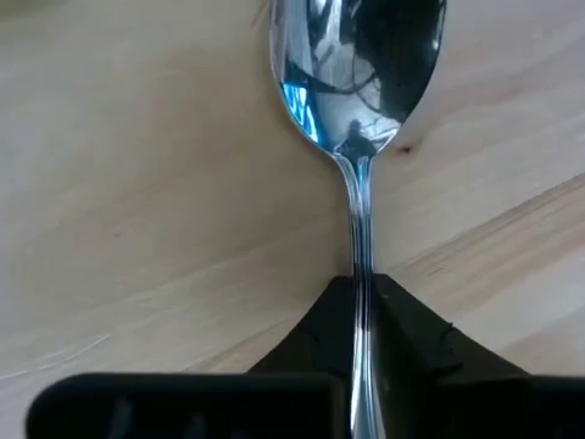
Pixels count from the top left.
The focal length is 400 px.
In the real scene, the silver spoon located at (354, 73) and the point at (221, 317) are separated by 0.064 metres, point to point.
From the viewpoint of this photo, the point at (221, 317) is 0.097 metres away.
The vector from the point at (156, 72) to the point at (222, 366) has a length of 0.071 metres.
